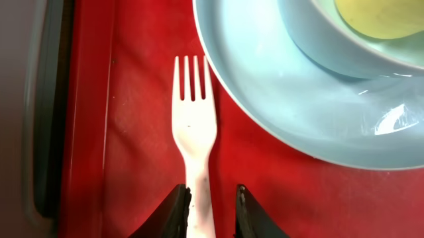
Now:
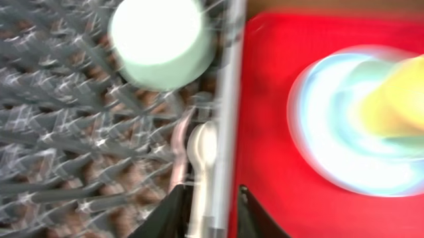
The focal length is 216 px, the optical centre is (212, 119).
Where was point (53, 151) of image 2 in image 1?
out of view
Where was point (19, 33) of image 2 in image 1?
out of view
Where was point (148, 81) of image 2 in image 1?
out of view
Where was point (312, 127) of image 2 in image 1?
[236, 33]
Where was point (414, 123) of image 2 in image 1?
out of view
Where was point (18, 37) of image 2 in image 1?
out of view
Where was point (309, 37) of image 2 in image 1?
out of view
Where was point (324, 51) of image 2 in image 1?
out of view
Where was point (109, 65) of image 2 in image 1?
out of view
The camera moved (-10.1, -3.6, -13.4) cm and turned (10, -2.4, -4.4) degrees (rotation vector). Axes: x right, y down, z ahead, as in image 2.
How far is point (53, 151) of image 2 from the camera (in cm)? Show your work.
Match in image 1: out of view, so can't triangulate
Depth by eye ≈ 26.1 cm
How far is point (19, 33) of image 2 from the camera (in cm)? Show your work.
Match in image 1: out of view, so can't triangulate
Depth by eye ≈ 31.6 cm
